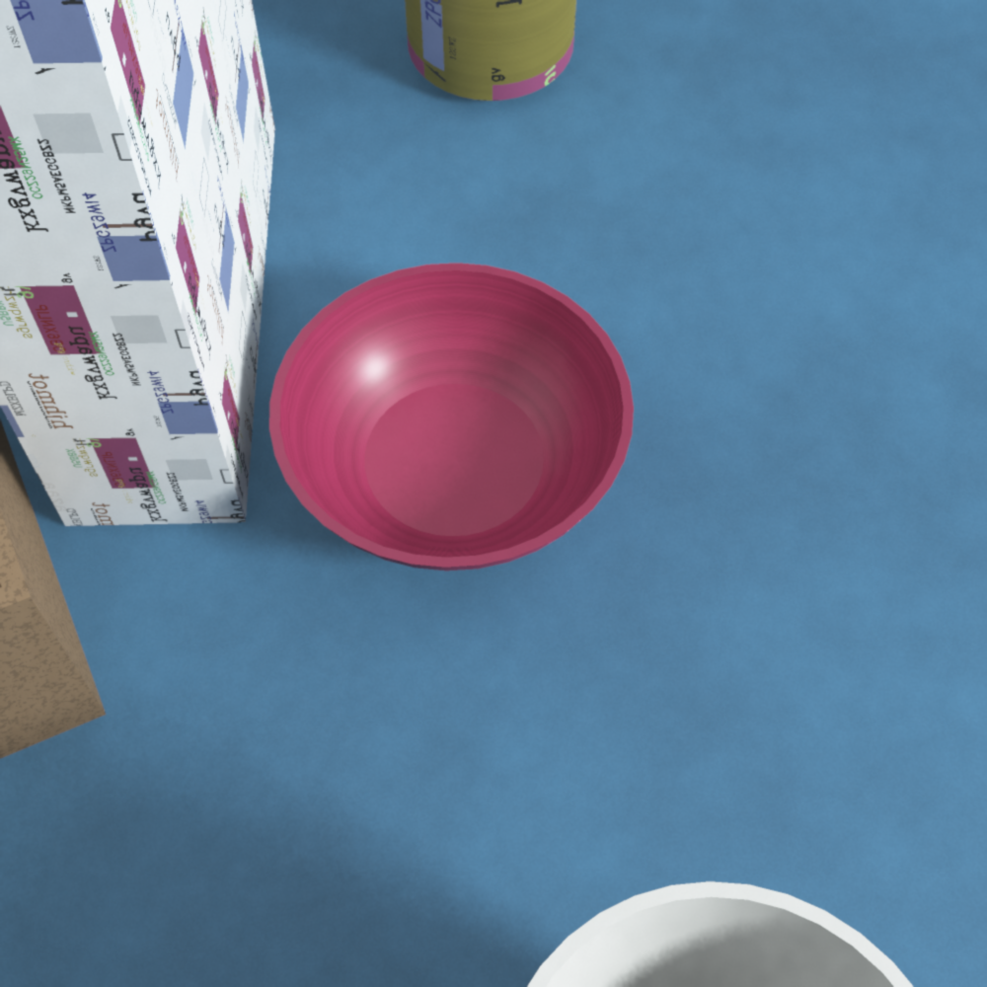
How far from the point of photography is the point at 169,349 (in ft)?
1.147

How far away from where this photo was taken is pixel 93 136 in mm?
286

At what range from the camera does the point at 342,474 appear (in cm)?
42.5

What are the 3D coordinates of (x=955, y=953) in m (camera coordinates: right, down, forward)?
(0.119, 0.119, 0.363)

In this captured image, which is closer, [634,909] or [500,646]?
[634,909]

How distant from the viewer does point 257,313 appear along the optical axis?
45.7 cm

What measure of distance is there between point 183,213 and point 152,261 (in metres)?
0.027

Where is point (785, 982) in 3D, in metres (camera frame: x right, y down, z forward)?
(0.063, 0.105, 0.303)

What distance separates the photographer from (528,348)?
0.441m

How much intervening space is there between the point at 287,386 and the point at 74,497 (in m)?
0.070

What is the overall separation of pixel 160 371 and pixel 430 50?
19.9cm

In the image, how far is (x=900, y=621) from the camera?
41.1cm

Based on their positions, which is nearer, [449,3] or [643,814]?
[643,814]

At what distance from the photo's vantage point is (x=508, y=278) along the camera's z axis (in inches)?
17.03

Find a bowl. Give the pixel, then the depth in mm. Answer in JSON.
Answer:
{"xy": [451, 416], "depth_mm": 442}

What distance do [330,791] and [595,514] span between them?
0.115 m

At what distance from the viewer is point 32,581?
1.140 ft
